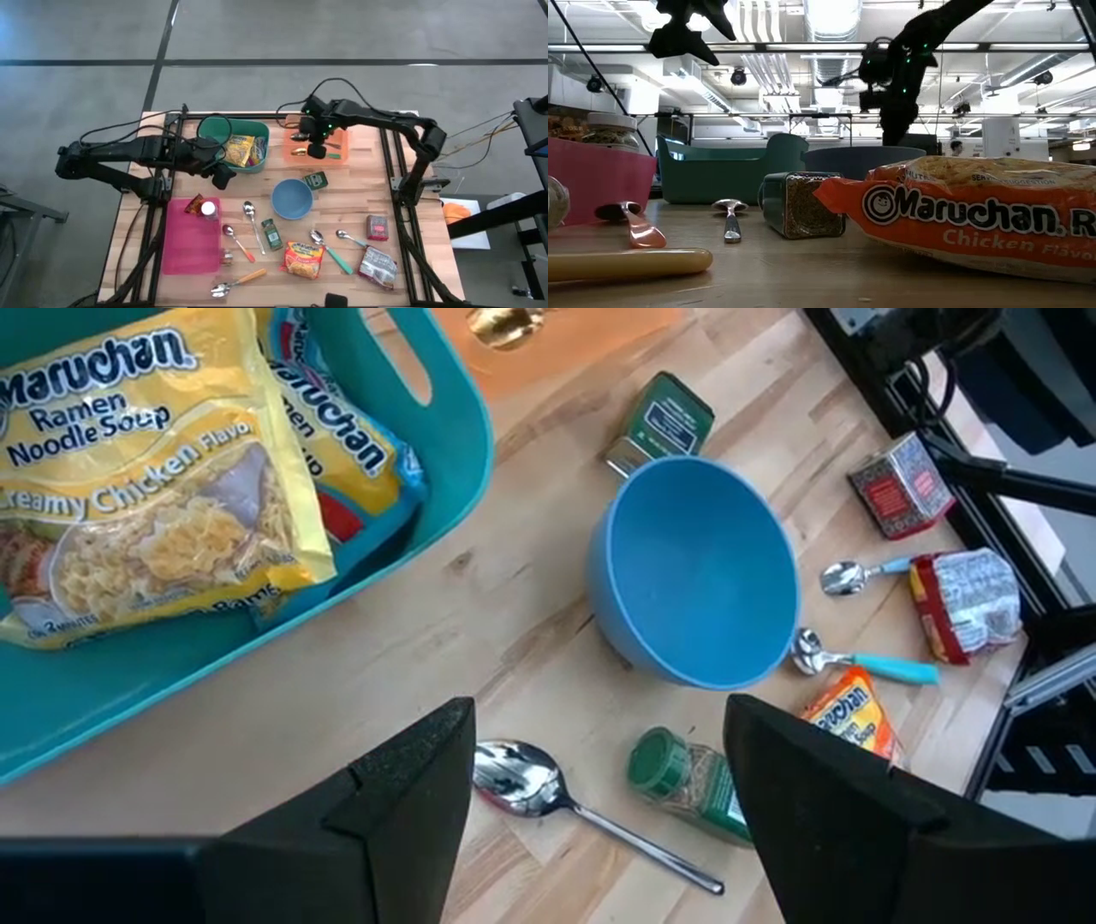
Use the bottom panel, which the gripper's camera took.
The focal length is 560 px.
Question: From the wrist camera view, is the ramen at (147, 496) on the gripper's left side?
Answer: Yes

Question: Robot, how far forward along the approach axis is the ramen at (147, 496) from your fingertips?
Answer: 0.131 meters

